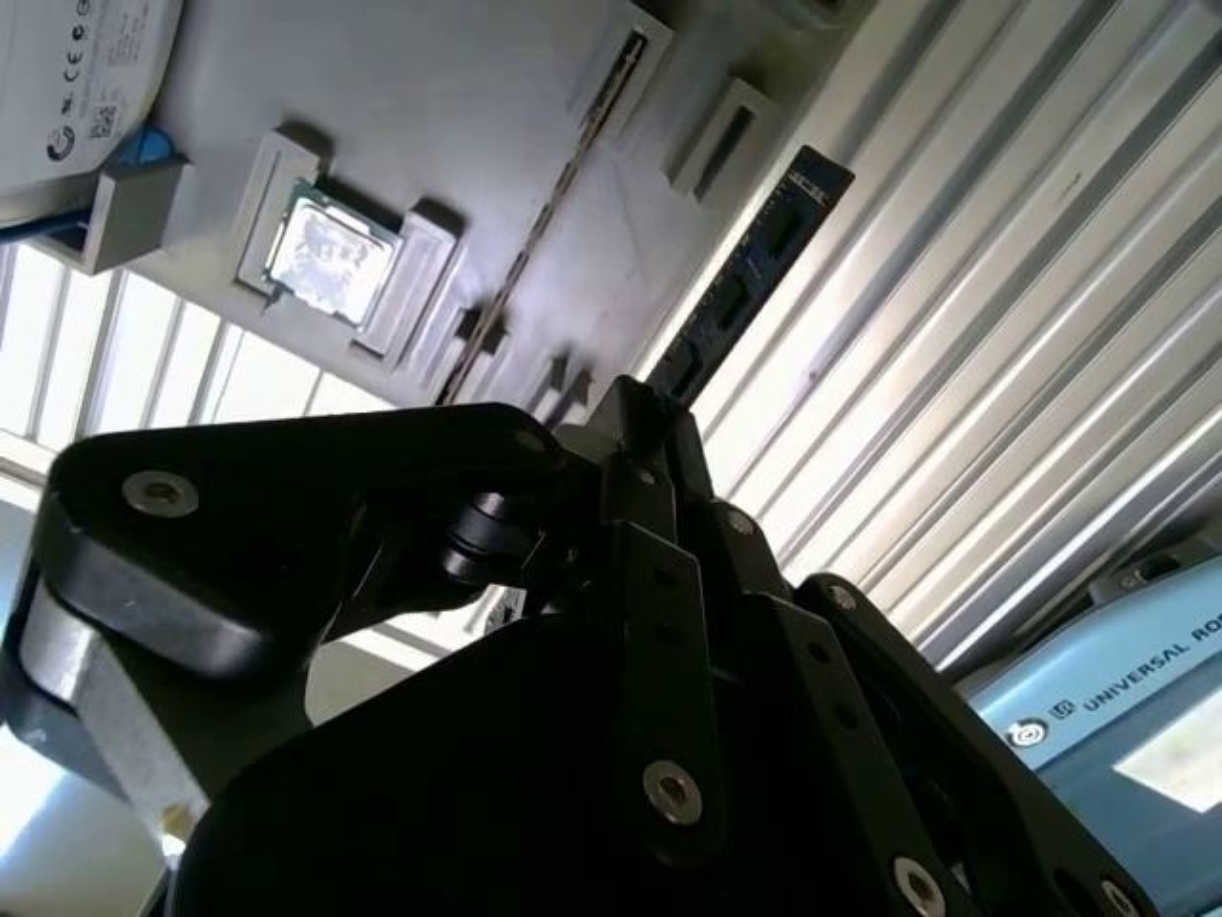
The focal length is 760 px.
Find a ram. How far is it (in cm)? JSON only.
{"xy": [764, 258], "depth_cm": 13.5}
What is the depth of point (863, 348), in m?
0.27
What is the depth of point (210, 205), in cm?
24.8
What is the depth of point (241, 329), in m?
0.28
